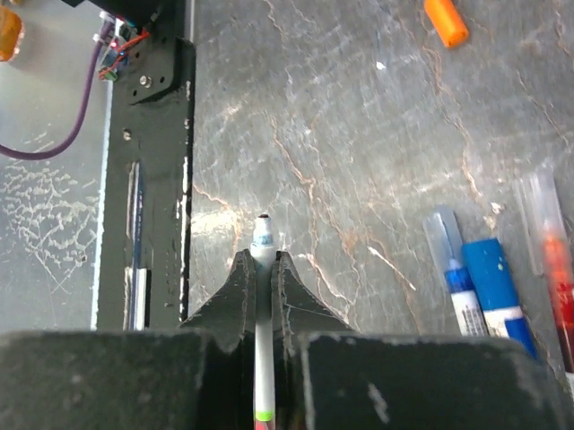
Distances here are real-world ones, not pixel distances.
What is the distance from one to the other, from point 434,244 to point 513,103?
7.7 centimetres

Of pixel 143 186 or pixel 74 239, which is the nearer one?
pixel 143 186

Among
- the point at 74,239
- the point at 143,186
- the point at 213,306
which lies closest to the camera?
the point at 213,306

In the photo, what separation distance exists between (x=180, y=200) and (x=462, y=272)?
218mm

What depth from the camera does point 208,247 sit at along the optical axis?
290 mm

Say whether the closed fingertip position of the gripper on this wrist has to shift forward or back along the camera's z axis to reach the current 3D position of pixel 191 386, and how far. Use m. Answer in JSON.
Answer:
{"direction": "back", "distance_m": 0.117}

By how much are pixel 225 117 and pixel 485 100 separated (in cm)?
18.0

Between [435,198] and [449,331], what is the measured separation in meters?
0.07

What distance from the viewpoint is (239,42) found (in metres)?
0.30

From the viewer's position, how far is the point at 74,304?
1.242 feet

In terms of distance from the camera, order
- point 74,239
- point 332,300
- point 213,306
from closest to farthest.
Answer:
point 213,306 < point 332,300 < point 74,239

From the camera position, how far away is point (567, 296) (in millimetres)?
161

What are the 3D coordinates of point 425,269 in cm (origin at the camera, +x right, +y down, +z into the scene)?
(7.1, 2.8, 20.1)

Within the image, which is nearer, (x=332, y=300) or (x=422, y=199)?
(x=422, y=199)

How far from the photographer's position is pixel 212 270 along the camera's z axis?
0.28 meters

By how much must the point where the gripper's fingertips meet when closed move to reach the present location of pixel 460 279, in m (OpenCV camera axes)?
(0.088, 0.013, 0.032)

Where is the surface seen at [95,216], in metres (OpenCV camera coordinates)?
(-0.192, 0.001, 0.380)

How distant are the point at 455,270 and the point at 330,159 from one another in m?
0.10

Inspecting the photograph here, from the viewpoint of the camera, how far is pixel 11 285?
46.8 centimetres

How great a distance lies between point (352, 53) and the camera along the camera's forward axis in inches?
9.61

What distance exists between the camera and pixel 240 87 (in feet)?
0.97

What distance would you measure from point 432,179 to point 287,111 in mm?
110

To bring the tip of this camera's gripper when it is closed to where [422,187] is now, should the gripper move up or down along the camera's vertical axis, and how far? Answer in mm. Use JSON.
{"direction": "up", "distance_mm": 32}

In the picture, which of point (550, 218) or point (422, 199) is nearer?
point (550, 218)

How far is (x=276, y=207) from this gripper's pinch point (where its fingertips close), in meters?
0.11

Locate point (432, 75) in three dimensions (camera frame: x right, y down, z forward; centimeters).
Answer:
(7.9, -7.6, 21.4)

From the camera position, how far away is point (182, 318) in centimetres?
29.6
